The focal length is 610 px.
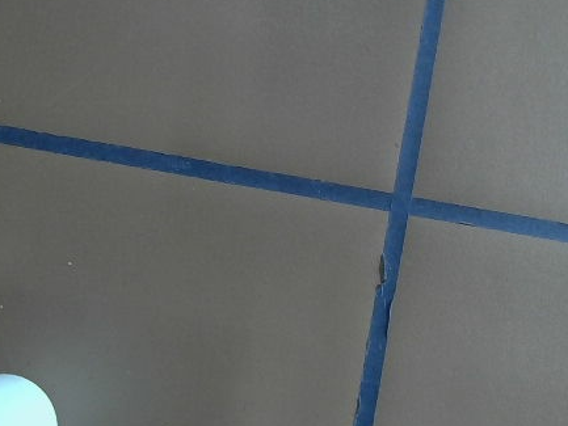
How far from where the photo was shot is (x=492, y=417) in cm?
32.0

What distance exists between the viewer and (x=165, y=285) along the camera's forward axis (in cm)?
32.1

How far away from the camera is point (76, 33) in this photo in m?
0.326

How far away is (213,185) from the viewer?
1.061 ft

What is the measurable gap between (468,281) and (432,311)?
25mm

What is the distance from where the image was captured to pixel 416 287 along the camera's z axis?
32.3cm

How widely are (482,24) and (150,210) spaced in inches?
8.08

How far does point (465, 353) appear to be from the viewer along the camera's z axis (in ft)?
1.055

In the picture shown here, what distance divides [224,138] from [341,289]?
102mm

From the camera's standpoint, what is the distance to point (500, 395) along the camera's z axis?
0.321 meters

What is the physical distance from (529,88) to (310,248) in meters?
0.146

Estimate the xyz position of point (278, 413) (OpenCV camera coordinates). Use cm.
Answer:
(-0.3, 10.5, 31.9)

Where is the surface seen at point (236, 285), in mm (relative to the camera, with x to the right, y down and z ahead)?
(-25, 38, 321)

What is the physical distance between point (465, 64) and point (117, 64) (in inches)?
7.38

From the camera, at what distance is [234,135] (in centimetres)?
32.5

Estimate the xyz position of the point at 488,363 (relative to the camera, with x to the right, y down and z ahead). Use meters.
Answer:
(0.108, 0.080, 0.321)

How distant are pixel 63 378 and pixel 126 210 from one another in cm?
9.4

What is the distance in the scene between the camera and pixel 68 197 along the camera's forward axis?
322mm
